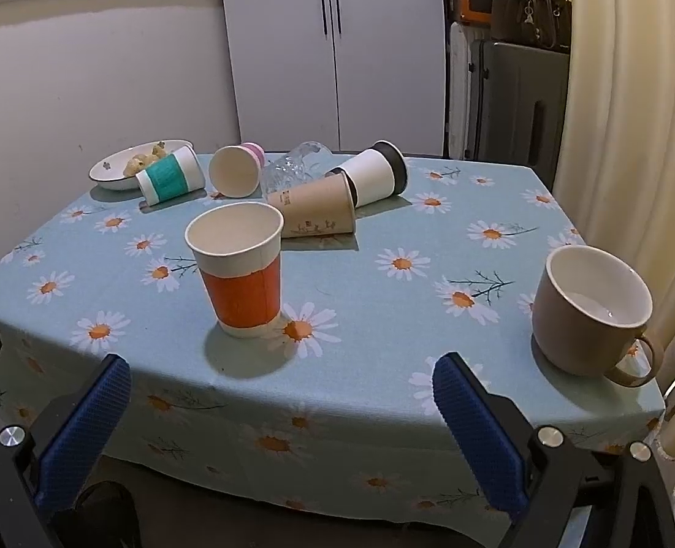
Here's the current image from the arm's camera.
I'd like to know which is nearer the camera: the spot at (409, 53) or the spot at (113, 237).
(a) the spot at (409, 53) (b) the spot at (113, 237)

b

Tell me how far into the scene the spot at (56, 140) sits, measured from the camera.
(a) 28 inches (b) 17 inches

a

How far do you reckon the spot at (477, 229) is from the spot at (291, 428)?
(a) 55 inches (b) 12 inches (c) 26 inches

b

